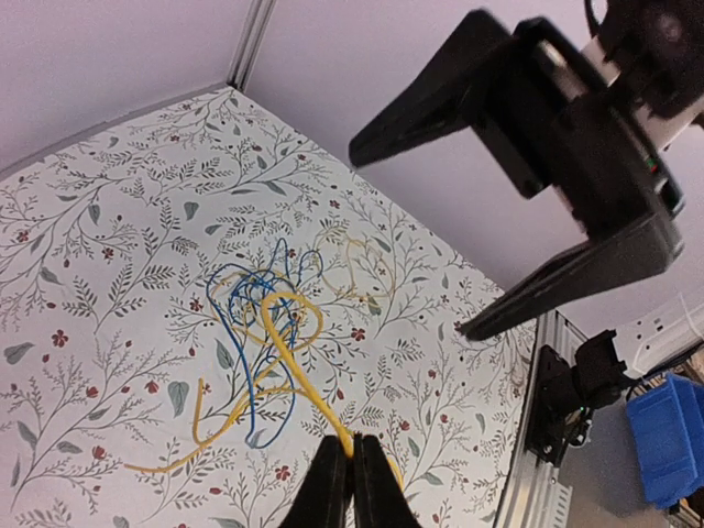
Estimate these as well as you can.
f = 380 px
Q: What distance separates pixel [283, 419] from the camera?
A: approximately 32.3 cm
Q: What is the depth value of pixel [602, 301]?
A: approximately 59.5 cm
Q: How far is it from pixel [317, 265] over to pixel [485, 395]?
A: approximately 27.5 cm
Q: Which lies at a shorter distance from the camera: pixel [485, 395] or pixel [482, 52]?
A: pixel [482, 52]
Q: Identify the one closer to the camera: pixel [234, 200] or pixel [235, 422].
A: pixel [235, 422]
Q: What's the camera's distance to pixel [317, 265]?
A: approximately 45.7 cm
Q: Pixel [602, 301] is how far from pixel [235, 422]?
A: approximately 65.2 cm
